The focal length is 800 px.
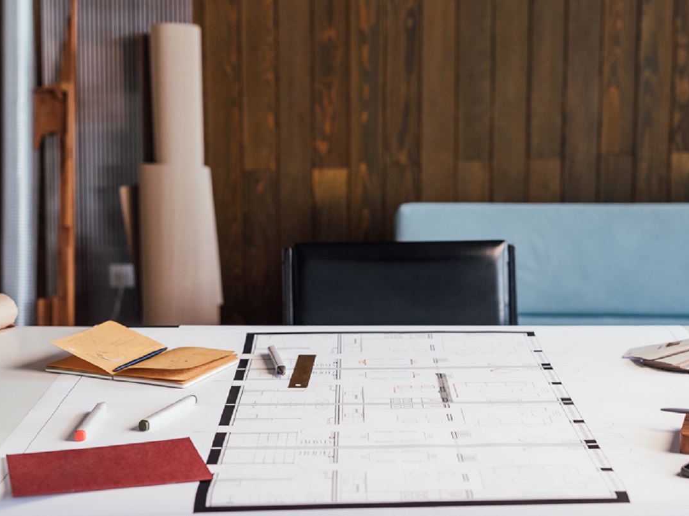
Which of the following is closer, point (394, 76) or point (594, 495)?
point (594, 495)

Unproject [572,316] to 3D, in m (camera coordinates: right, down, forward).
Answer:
(0.79, 0.20, 2.77)

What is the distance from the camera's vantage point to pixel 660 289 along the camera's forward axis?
8.90 ft

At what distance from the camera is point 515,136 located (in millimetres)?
3052

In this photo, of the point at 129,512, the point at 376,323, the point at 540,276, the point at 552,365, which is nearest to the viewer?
the point at 129,512

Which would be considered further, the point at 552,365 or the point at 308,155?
the point at 308,155

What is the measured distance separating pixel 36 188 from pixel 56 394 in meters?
1.95

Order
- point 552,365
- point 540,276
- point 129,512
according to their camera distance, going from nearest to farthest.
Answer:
point 129,512, point 552,365, point 540,276

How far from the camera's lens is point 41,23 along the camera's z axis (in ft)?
9.58

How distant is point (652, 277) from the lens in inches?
107

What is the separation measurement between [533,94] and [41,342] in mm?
2140

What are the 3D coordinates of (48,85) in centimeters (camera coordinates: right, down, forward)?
(-106, -62, 290)

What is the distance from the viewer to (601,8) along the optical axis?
2.96 meters

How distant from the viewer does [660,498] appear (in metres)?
0.85

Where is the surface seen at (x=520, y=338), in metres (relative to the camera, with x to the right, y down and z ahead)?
(0.32, 0.15, 1.47)

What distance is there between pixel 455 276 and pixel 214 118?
1.64 m

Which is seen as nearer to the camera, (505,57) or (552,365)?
(552,365)

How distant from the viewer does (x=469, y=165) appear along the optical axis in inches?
121

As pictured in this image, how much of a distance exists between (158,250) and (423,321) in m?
1.45

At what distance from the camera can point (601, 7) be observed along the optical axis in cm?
296

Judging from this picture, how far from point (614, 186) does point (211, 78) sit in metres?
1.60

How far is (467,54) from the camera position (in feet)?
9.87

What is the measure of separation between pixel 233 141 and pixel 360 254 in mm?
1487
